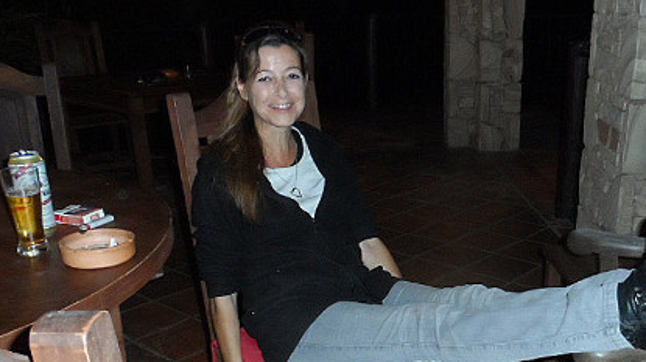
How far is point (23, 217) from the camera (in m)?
1.281
